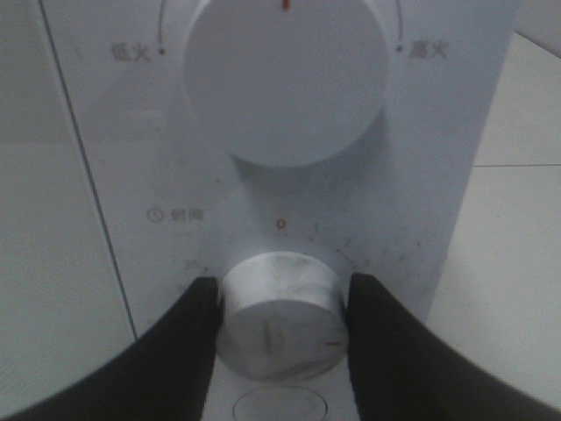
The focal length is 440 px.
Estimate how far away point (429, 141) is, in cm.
11.1
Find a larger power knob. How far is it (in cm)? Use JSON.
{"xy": [284, 79], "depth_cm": 8.5}
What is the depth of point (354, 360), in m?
0.110
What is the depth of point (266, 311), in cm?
11.4
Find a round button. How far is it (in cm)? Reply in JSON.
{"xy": [280, 408], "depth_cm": 15.8}
